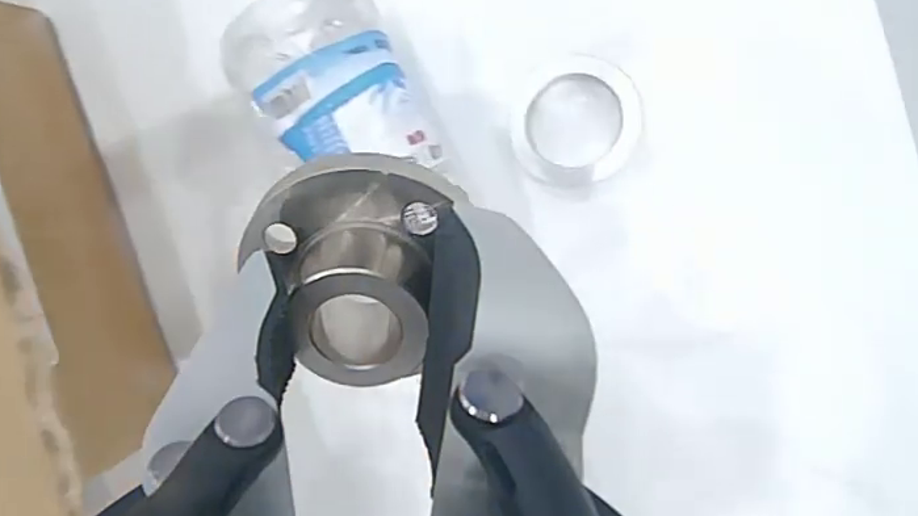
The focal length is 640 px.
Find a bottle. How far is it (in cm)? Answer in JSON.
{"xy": [315, 61], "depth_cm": 22.9}
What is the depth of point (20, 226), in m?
0.287
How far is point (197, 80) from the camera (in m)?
0.318
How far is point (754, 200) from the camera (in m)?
0.241
